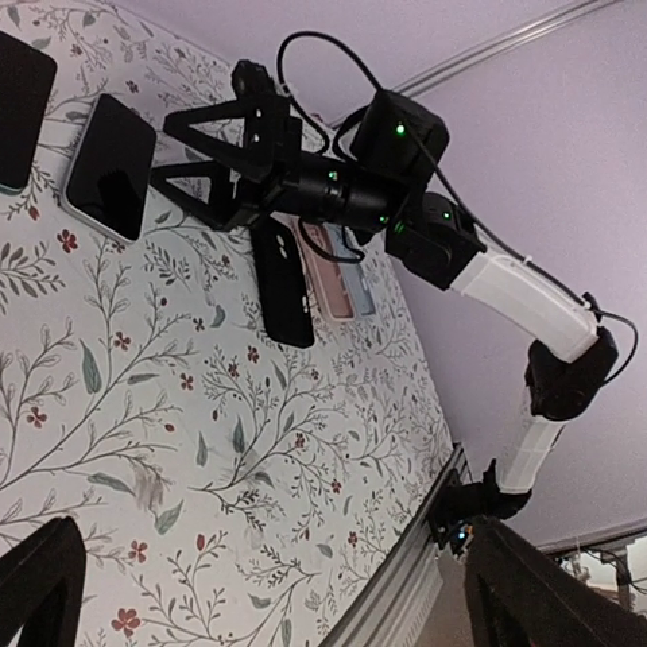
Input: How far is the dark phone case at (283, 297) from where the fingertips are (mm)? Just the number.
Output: 403
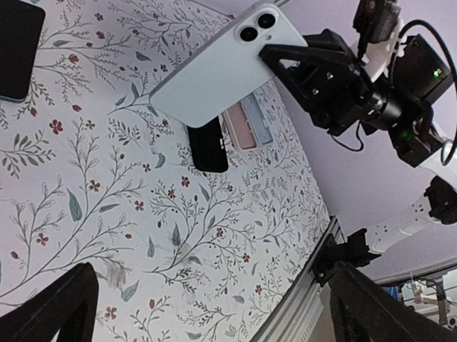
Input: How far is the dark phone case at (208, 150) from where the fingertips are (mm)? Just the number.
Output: 369
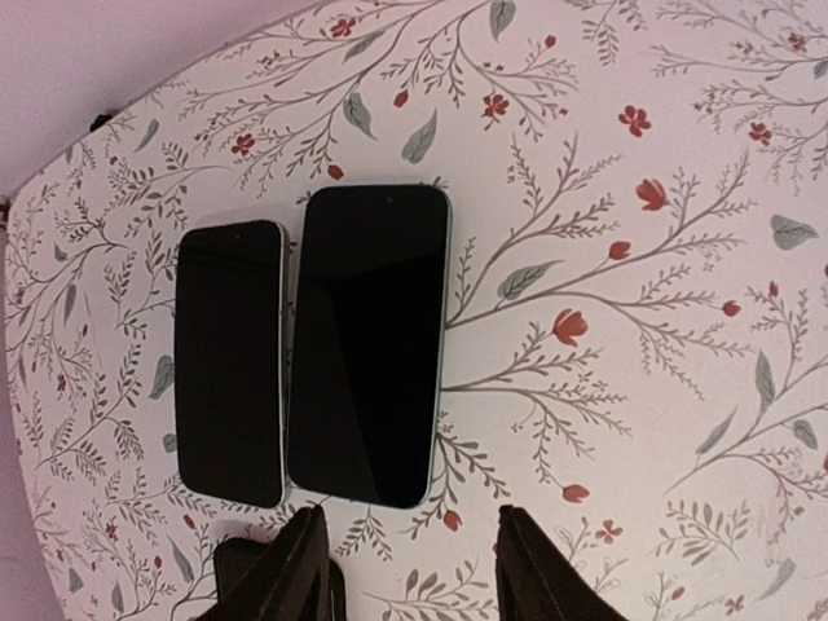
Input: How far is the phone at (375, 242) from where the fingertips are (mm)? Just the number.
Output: 131
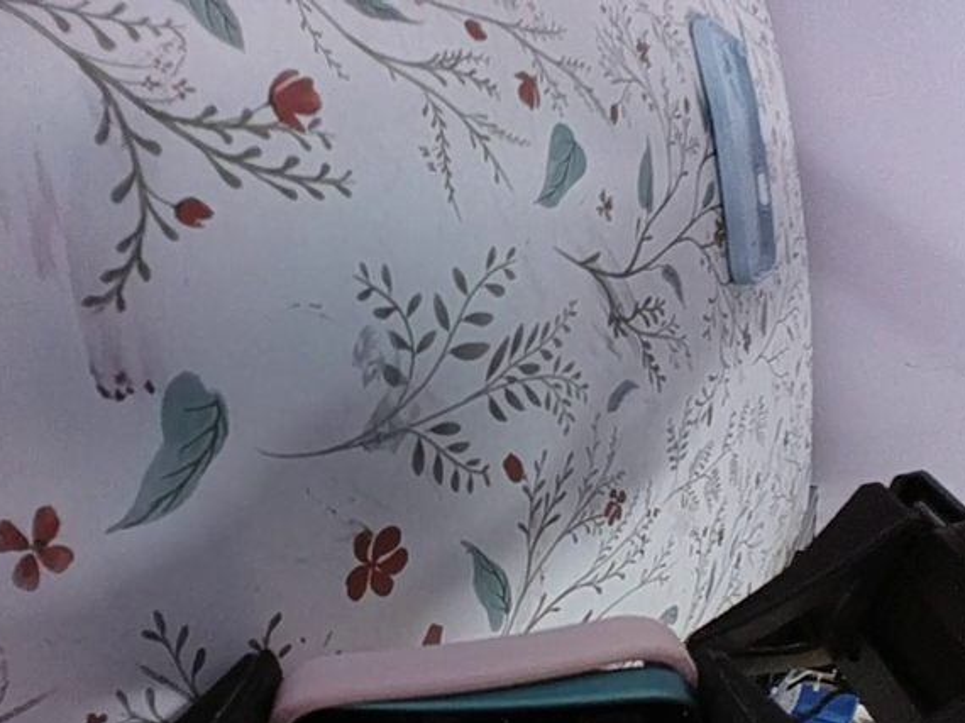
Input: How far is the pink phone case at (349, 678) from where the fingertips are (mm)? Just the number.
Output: 26
